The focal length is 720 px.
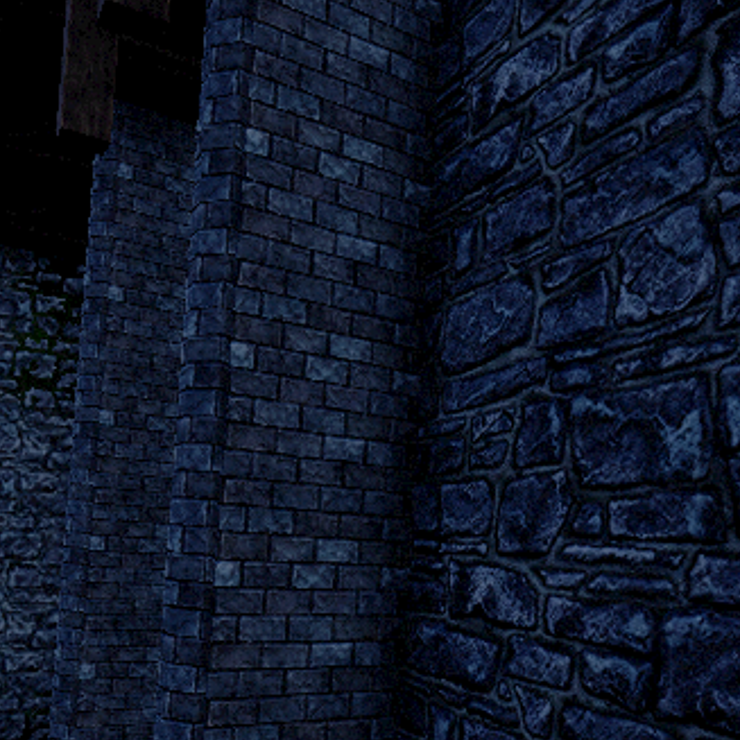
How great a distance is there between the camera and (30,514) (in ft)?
43.0

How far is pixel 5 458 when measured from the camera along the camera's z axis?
13070 millimetres

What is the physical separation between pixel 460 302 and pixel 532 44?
1699mm

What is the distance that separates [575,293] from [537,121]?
130cm

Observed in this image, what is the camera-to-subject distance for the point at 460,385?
212 inches

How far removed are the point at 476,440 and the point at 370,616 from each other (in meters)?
1.52

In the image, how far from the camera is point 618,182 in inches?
179

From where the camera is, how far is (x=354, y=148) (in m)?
5.80

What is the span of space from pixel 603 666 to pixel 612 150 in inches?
115

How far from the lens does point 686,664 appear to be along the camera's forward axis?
11.6 ft

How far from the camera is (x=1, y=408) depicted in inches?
520

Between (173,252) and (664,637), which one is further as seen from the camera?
(173,252)

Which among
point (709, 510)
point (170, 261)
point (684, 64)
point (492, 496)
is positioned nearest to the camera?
point (709, 510)

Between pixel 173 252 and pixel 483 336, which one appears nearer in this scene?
pixel 483 336

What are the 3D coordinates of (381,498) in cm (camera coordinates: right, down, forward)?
(6, 100, 544)

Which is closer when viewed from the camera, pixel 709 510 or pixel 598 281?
pixel 709 510

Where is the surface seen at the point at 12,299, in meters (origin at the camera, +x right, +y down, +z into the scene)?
(-6.97, -1.32, 13.70)

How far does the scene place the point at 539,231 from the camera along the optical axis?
502cm

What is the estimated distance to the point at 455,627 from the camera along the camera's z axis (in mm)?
4907

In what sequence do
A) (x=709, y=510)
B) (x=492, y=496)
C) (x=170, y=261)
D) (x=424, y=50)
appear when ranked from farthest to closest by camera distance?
(x=170, y=261)
(x=424, y=50)
(x=492, y=496)
(x=709, y=510)

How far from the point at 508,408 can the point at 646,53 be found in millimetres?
2090

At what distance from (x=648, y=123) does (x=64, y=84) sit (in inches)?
155

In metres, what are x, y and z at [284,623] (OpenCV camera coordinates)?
(-0.61, 1.79, 4.82)
